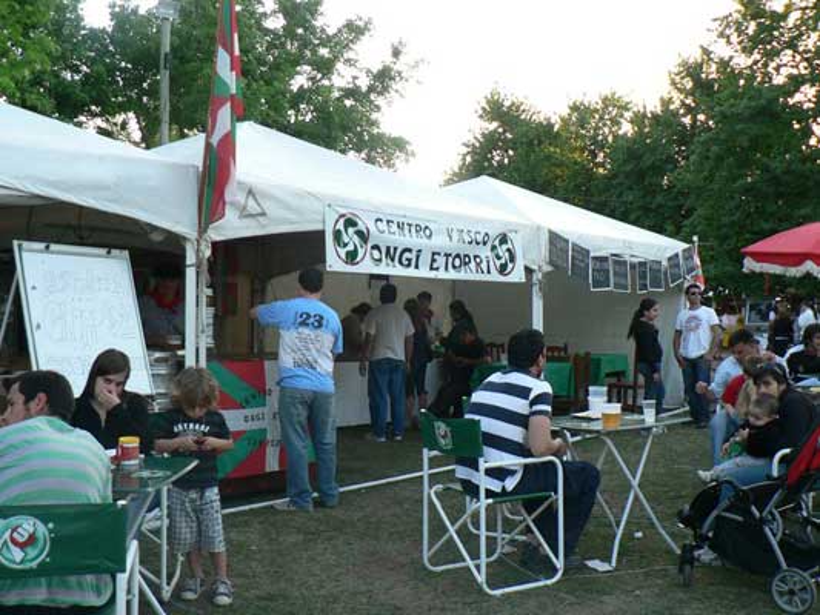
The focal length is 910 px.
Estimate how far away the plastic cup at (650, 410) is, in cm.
516.8
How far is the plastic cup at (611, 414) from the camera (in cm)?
493.8
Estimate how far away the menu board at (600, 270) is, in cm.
983.6
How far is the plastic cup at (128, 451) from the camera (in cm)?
375.8
